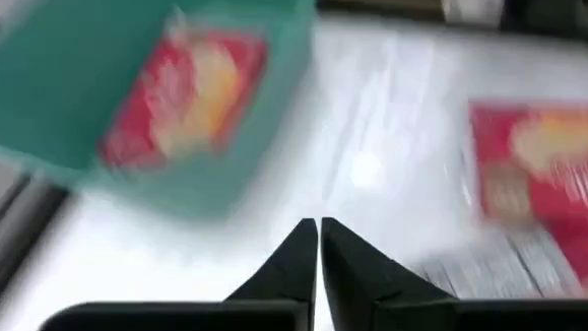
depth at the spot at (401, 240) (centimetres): 23
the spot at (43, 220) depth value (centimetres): 28
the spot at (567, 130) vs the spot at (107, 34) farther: spot at (107, 34)
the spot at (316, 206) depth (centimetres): 25
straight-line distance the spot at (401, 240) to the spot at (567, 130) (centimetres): 14
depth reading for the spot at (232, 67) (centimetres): 27
